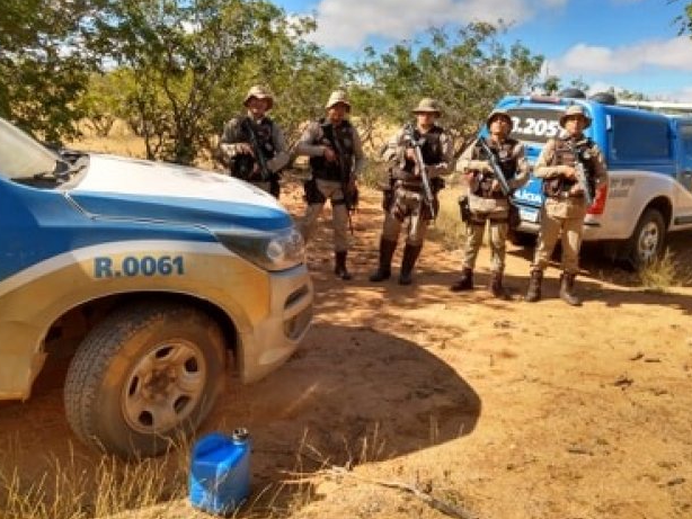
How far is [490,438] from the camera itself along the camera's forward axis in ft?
11.6

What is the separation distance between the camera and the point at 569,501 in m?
2.97

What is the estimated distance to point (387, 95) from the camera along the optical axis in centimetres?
1654

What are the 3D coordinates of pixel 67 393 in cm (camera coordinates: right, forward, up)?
(-122, 287, -59)

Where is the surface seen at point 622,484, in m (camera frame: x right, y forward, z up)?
(1.33, 3.14, -1.08)

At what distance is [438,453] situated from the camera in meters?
3.36

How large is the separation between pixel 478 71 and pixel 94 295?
14.3 m

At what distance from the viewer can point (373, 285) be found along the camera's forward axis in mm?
6372

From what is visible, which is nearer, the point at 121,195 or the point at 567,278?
the point at 121,195

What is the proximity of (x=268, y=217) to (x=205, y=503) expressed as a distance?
4.43 feet

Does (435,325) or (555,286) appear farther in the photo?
(555,286)

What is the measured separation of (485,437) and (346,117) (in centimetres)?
375

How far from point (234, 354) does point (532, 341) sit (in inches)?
108

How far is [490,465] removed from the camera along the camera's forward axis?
10.7 ft

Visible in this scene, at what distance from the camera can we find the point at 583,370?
4.59 m

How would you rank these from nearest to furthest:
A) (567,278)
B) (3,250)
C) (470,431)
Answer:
(3,250) → (470,431) → (567,278)

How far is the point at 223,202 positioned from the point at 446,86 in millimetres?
13437

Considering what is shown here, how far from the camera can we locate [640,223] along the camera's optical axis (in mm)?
7253

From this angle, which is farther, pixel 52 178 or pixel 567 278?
pixel 567 278

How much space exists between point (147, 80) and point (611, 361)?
6756 millimetres

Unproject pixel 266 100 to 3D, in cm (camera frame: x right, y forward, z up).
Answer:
(-70, 577, 141)

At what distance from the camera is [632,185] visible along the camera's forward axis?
6.87m

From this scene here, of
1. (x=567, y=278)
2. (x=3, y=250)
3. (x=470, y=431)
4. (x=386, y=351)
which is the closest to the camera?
(x=3, y=250)
